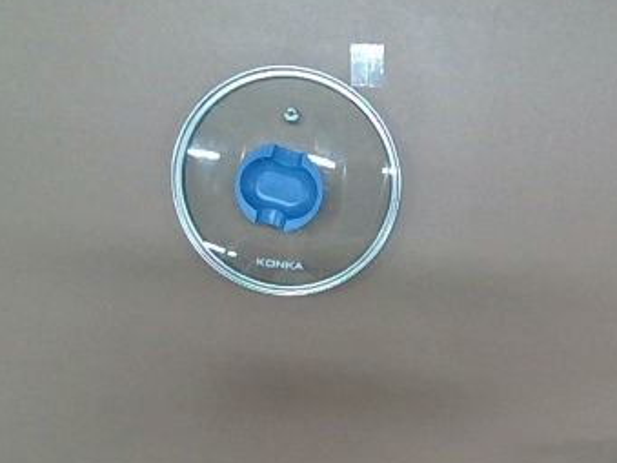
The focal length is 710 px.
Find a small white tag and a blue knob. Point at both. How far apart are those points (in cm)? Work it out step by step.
Small white tag: at (366, 59), depth ≈ 52.0 cm
Blue knob: at (277, 183), depth ≈ 48.0 cm
Offset across the image ≈ 11.5 cm
Depth offset = 52.0 − 48.0 = 4.0 cm
Straight-line distance = √(offset across the image² + depth offset²) = √(11.5² + 4.0²) = 12.2 cm
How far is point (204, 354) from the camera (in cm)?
56.8
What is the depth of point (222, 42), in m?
0.514
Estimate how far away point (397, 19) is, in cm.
51.4
